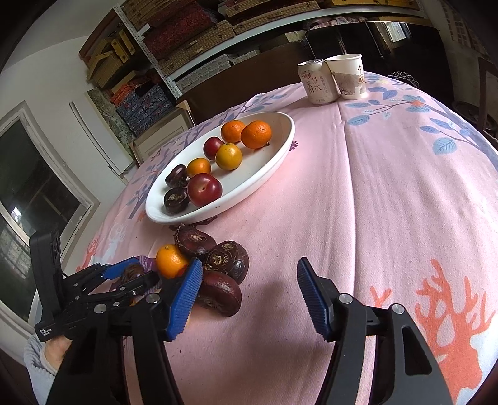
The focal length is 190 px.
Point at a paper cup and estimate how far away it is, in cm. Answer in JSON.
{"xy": [346, 68], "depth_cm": 22.6}
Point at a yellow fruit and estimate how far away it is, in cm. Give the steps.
Position in the image: (229, 155)
Endpoints: (222, 168), (236, 145)
Apparent span = sqrt((236 - 222)^2 + (168 - 145)^2) = 27 px
Physical span: about 3.7 cm
Depth = focal length * physical span / apparent span = 190 * 3.7 / 27 = 26.0 cm
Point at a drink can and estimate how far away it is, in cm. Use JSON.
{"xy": [315, 75], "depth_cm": 27.0}
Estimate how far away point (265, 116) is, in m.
0.305
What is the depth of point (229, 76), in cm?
95.2
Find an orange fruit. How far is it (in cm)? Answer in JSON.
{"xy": [256, 134], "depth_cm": 24.9}
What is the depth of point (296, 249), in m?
0.149
